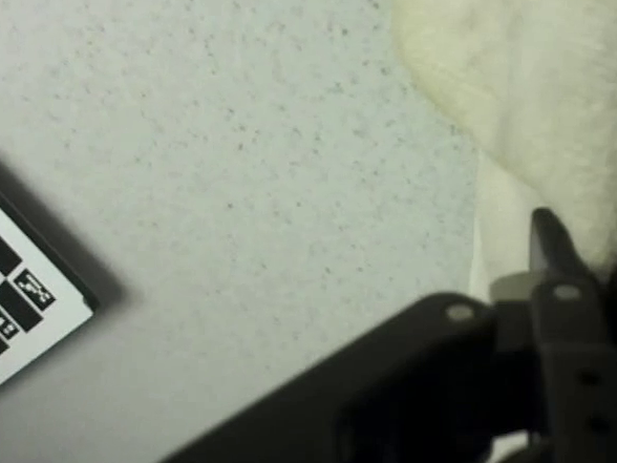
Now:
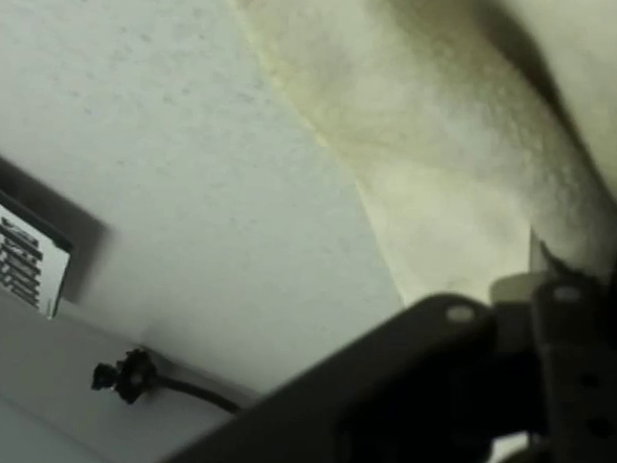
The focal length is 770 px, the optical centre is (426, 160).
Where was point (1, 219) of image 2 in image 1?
[19, 273]
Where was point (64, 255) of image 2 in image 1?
[83, 315]
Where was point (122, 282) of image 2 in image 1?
[72, 380]
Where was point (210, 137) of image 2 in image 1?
[374, 170]
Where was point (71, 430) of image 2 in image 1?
out of view
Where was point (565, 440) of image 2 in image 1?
on the gripper
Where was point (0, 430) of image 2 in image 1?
out of view
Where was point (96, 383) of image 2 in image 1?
out of view
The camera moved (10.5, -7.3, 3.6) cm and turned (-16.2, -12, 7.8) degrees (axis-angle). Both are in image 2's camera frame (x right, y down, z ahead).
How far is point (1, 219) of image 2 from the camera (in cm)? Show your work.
Match in image 1: (19, 273)
Lens distortion: small
Corrected for the turn = (19, 273) rotated by (16.2, 12, -7.8) degrees = (213, 93)
Disparity in x = 213 - 1 = 212 px
Pixels from centre = 213 - 426 = -213 px
Depth = (focal length * move right - pixels from centre * move ahead) / disparity = (770 * 10.5 - (-213) * 3.6) / 212 = (8085 - (-766.8)) / 212 = 8851.8 / 212 = 41.8 cm
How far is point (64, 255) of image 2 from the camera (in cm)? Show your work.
Match in image 1: (83, 315)
Lens distortion: small
Corrected for the turn = (83, 315) rotated by (16.2, 12, -7.8) degrees = (275, 123)
Disparity in x = 275 - 64 = 211 px
Pixels from centre = 275 - 426 = -151 px
Depth = (focal length * move right - pixels from centre * move ahead) / disparity = (770 * 10.5 - (-151) * 3.6) / 211 = (8085 - (-543.6)) / 211 = 8628.6 / 211 = 40.9 cm
